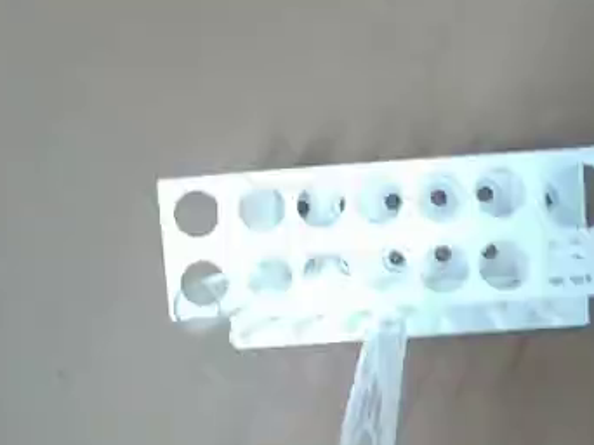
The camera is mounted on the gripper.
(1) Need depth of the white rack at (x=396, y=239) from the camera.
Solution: about 30.7 cm
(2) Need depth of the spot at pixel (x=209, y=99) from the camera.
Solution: about 42.8 cm
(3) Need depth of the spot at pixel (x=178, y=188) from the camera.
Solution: about 32.8 cm
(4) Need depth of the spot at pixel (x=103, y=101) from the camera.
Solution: about 44.2 cm
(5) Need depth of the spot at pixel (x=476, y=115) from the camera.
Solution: about 39.4 cm
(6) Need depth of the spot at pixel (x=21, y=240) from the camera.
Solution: about 45.6 cm
